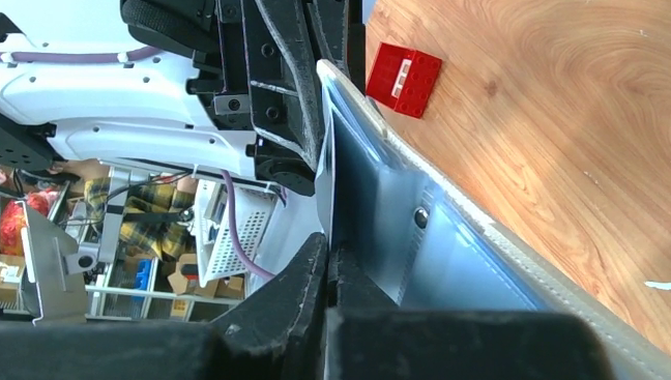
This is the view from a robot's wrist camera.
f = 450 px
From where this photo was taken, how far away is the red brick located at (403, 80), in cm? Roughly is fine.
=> ~46 centimetres.
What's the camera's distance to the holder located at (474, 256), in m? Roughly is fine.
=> ~0.10 metres.
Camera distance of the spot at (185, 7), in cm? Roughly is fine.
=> ~27 centimetres.
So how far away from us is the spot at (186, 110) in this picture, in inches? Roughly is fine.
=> ~14 inches.
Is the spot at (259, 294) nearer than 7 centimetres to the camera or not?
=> No.
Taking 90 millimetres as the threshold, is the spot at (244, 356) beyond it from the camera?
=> No.
